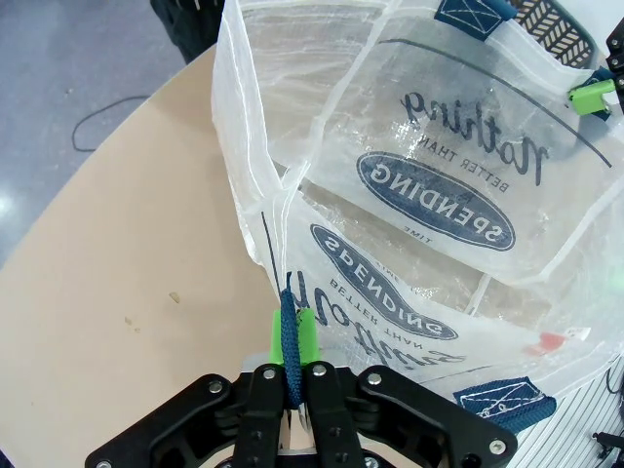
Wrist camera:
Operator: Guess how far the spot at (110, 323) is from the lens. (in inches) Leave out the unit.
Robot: 12.8
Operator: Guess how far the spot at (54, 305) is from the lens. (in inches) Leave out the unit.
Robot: 12.5
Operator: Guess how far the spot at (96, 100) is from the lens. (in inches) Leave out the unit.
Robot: 50.3
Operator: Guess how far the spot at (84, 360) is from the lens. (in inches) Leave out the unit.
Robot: 12.5
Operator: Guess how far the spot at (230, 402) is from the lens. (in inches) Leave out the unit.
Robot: 3.8
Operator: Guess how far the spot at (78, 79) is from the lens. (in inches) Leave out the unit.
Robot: 50.6
